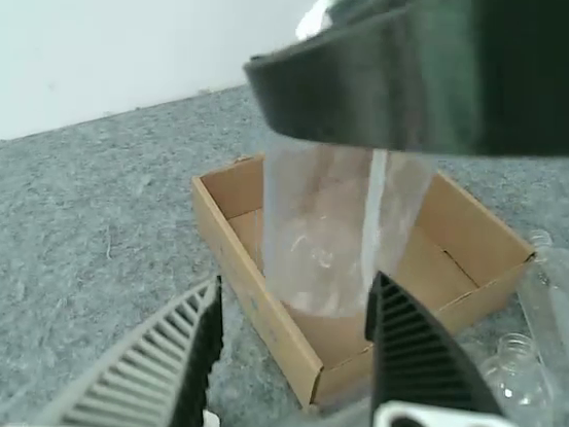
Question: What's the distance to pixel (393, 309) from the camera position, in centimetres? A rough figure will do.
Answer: Depth: 11 centimetres.

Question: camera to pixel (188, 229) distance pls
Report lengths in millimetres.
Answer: It's about 389 millimetres away.

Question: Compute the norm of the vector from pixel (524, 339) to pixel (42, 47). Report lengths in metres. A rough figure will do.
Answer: roughly 0.48 metres

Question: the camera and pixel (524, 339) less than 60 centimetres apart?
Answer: yes

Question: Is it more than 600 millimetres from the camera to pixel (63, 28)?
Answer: no

